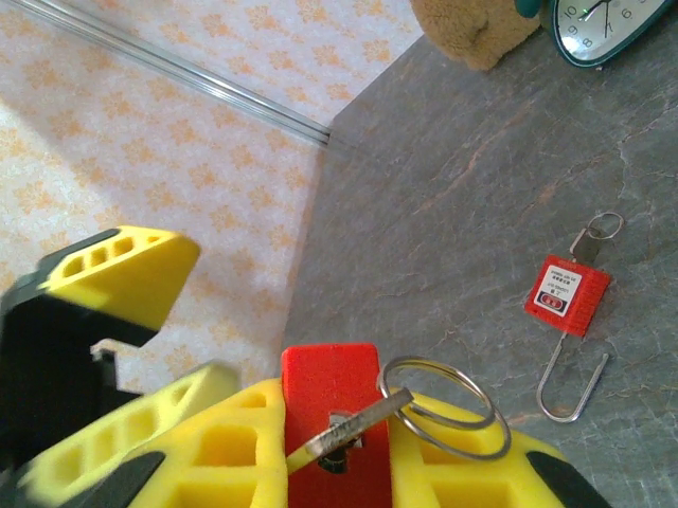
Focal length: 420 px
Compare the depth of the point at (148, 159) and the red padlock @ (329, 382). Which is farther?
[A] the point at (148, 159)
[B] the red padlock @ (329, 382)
A
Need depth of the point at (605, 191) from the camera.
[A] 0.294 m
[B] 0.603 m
A
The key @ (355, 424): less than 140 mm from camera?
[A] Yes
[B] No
A
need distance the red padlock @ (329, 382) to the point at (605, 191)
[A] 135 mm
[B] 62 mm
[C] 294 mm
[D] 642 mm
C
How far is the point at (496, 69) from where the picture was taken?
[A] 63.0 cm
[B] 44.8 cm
B
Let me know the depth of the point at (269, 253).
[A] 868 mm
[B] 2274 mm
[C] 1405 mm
A
